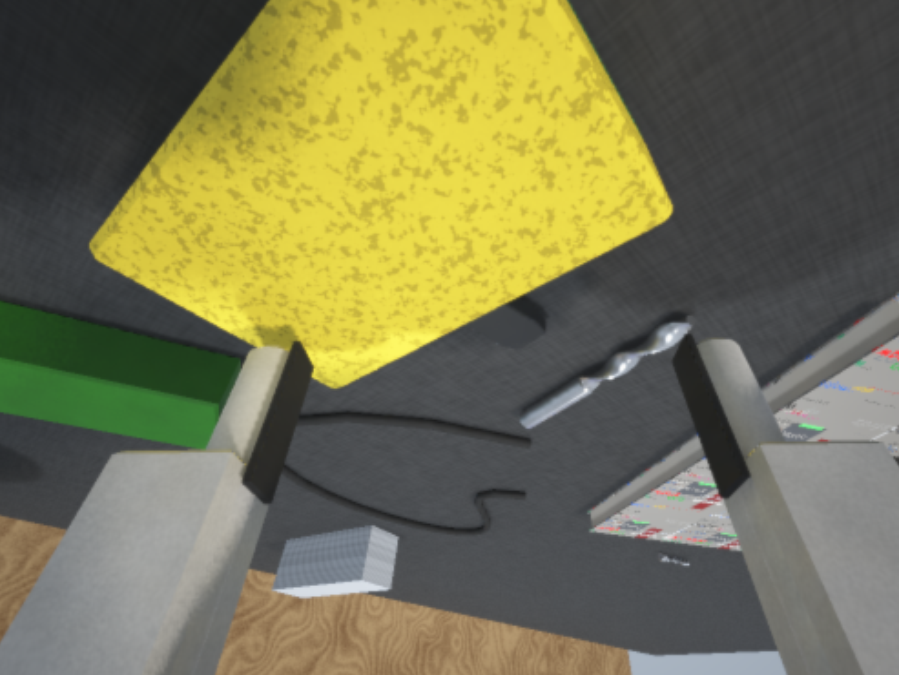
Prompt: How much left-right adjustment before the fingers are lined up with the drill bit? (in cm) Count right as positive.
Response: +4.4

Prompt: How far past the fingertips, in the pointing direction, is the block at x=59, y=367? (in cm)
Response: 2.2

Prompt: Gripper aimed at the plug, within 1 cm?
Response: No

